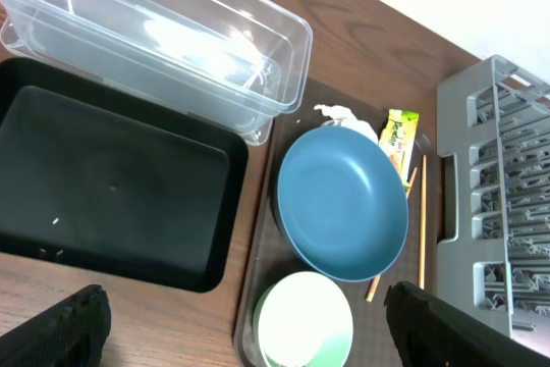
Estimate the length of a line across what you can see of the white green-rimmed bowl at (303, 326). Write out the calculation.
Physical size: about 11.6 cm
Edges: (254, 319), (351, 319)
Apparent size = 351 - 254 = 97 px
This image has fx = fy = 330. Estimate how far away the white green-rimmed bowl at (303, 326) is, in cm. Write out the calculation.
Depth = focal length * physical size / apparent size = 330 * 11.6 / 97 = 39.5 cm
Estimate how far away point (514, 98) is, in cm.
60.8
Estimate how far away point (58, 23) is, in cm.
30.4
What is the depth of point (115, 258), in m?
0.350
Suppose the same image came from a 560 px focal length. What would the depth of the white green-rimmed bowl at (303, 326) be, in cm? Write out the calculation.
Depth = focal length * physical size / apparent size = 560 * 11.6 / 97 = 67.0 cm
